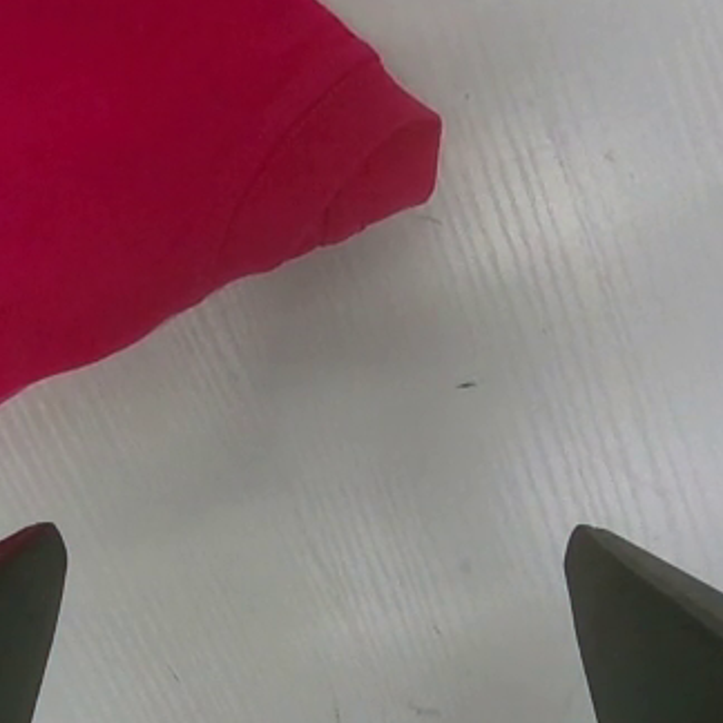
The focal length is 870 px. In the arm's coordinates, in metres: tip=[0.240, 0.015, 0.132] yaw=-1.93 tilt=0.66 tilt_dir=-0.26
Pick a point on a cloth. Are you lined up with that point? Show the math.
Cloth: at (61, 114)
Going straight down, the gripper lands at: (342, 412)
Error right in the picture: about -0.078 m
Error up in the picture: about 0.086 m
Picture right, in the arm's axes = (cos(yaw), sin(yaw)) = (cos(-1.93), sin(-1.93)) = (-0.352, -0.936)
Picture up, in the arm's axes = (-sin(yaw), cos(yaw)) = (0.936, -0.352)
Move = error right * picture right + error up * picture up = -0.078 * (-0.352, -0.936) + 0.086 * (0.936, -0.352) = (0.108, 0.043) m
Goal = tip + move = (0.240, 0.015) + (0.108, 0.043) = (0.348, 0.058) m
Distance to move = sqrt(0.108^2 + 0.043^2) = 0.116 m
Lined up (within 0.02 m)? 0.116 >= 0.02, so no
